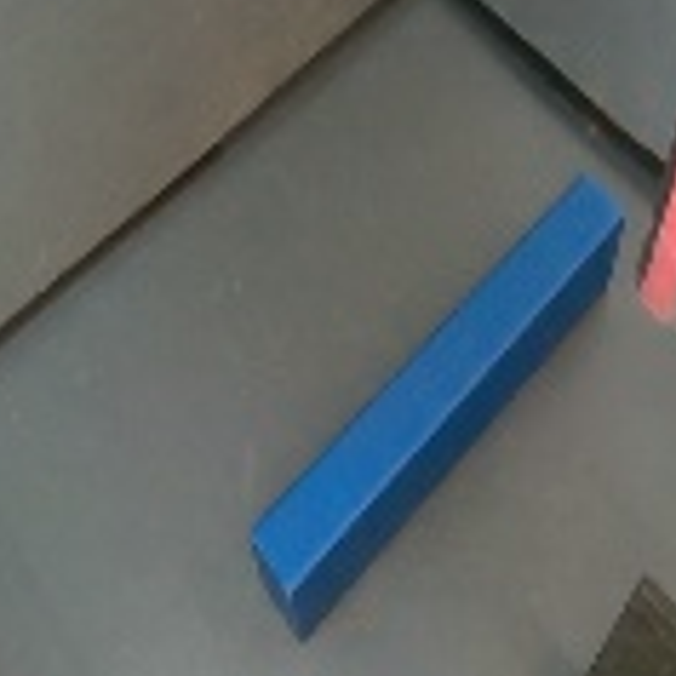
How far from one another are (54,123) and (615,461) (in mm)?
220

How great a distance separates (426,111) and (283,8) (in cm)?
6.8

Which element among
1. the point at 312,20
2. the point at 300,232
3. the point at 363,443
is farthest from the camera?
the point at 312,20

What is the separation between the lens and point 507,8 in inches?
14.88

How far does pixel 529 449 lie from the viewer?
30.8 centimetres

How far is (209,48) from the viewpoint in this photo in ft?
1.167

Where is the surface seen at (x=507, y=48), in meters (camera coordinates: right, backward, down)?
(0.074, -0.384, -0.095)

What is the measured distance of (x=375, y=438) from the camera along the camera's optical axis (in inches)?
10.91

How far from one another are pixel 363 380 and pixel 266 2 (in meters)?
0.128

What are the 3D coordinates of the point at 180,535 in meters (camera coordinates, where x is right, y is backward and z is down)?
(-0.051, -0.304, 0.048)

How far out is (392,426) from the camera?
10.96 inches

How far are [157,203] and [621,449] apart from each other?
19.1 cm

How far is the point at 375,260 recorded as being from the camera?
0.343m

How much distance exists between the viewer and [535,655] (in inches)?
11.05

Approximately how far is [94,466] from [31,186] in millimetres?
81

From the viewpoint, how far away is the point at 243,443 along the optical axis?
1.038ft

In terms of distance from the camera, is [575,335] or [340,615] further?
[575,335]

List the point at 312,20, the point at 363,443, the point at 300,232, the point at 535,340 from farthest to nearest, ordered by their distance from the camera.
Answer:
the point at 312,20, the point at 300,232, the point at 535,340, the point at 363,443

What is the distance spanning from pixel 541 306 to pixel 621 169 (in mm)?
89

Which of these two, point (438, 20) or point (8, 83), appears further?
point (438, 20)

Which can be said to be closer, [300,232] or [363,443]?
[363,443]

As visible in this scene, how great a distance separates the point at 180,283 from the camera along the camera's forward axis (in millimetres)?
345

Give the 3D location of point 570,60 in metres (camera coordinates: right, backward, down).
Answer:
(0.097, -0.362, -0.087)
